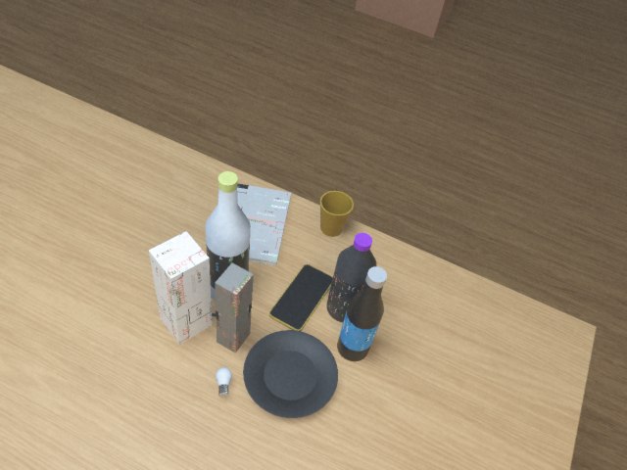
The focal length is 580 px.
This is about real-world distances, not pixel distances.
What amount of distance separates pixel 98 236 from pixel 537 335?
89.5cm

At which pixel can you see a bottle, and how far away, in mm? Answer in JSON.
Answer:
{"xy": [362, 317], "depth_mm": 945}

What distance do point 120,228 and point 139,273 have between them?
0.12m

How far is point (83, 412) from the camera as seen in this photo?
94.1cm

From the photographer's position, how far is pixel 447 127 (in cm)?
271.1

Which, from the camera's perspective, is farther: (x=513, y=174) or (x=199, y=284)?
(x=513, y=174)

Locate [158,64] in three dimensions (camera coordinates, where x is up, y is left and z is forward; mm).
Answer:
(818, 743, 2772)

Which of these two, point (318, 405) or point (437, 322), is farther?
point (437, 322)

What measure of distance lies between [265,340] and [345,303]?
15.8 centimetres

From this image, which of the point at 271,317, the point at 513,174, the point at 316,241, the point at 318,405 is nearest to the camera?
the point at 318,405

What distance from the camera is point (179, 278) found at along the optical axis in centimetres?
89.4

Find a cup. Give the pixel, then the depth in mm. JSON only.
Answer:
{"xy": [335, 206], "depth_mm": 1237}

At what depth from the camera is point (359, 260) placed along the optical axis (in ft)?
3.21

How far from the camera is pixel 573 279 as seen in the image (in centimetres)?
220.9

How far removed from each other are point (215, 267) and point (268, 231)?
0.717 feet

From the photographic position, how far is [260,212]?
4.075ft

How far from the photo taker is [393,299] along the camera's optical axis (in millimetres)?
1152

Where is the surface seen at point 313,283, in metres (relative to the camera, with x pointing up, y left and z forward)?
(-0.096, 0.001, 1.144)

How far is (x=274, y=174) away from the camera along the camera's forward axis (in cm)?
238.6
